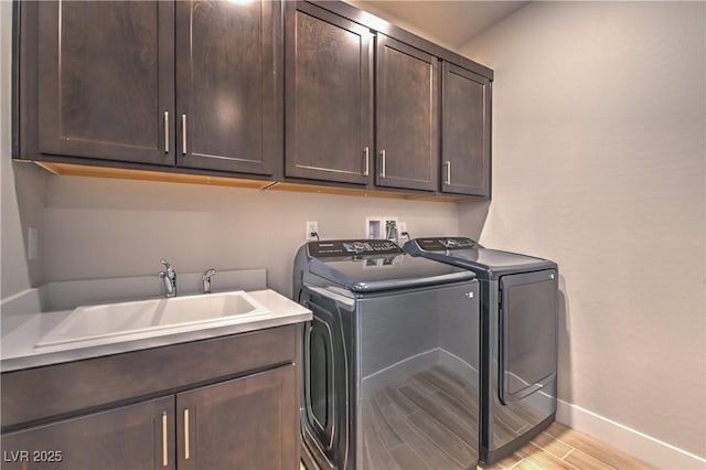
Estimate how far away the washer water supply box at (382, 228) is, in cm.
219.9
